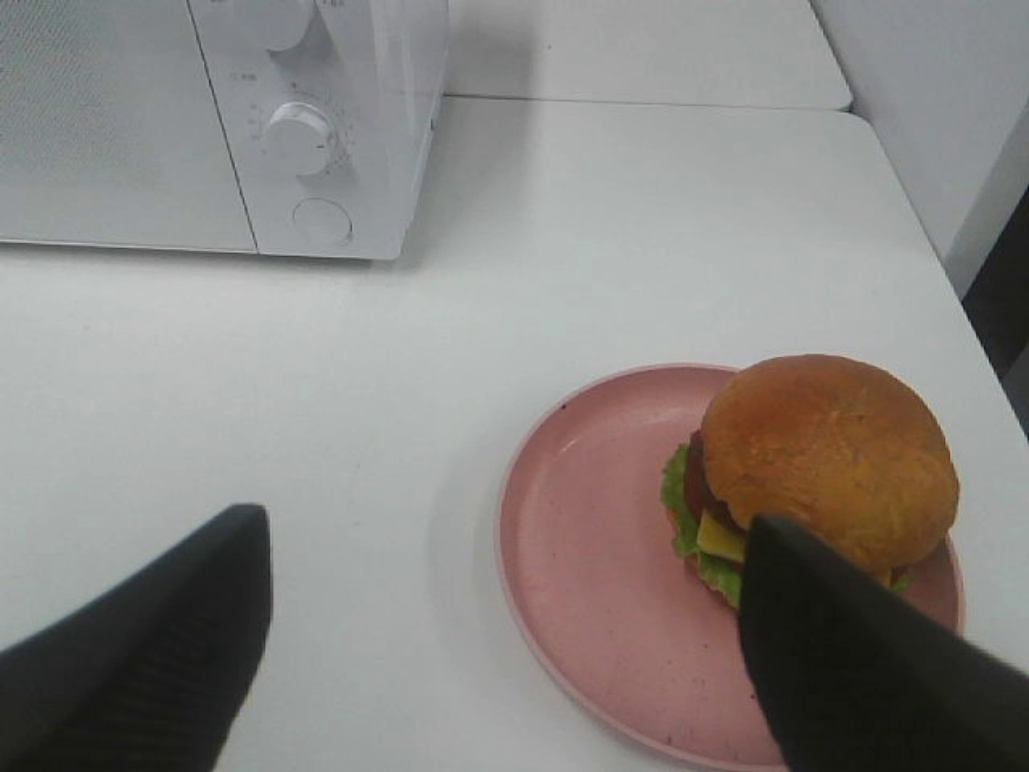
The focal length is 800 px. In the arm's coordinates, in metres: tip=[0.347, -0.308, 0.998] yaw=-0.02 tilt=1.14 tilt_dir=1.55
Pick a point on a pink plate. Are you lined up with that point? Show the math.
Pink plate: at (587, 515)
Where the gripper would land, going straight down: below the picture
Error right in the picture ≈ 0.046 m
Error up in the picture ≈ 0.159 m
Picture right, in the arm's axes = (cos(yaw), sin(yaw)) = (cos(-0.02), sin(-0.02)) = (1.000, -0.020)
Picture up, in the arm's axes = (-sin(yaw), cos(yaw)) = (0.020, 1.000)
Move = error right × picture right + error up × picture up = 0.046 × (1.000, -0.020) + 0.159 × (0.020, 1.000) = (0.049, 0.158) m
New position = tip + move = (0.347, -0.308) + (0.049, 0.158) = (0.396, -0.150) m
Length of the move = √(0.049² + 0.158²) = 0.165 m
Lined up (within 0.02 m)? 0.165 ≥ 0.02, so no
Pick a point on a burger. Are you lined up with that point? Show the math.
Burger: at (828, 452)
Where the gripper would land, going straight down: below the picture
Error right in the picture ≈ 0.126 m
Error up in the picture ≈ 0.129 m
Picture right, in the arm's axes = (cos(yaw), sin(yaw)) = (cos(-0.02), sin(-0.02)) = (1.000, -0.020)
Picture up, in the arm's axes = (-sin(yaw), cos(yaw)) = (0.020, 1.000)
Move = error right × picture right + error up × picture up = 0.126 × (1.000, -0.020) + 0.129 × (0.020, 1.000) = (0.129, 0.126) m
New position = tip + move = (0.347, -0.308) + (0.129, 0.126) = (0.476, -0.182) m
Length of the move = √(0.129² + 0.126²) = 0.180 m
Lined up (within 0.02 m)? 0.180 ≥ 0.02, so no
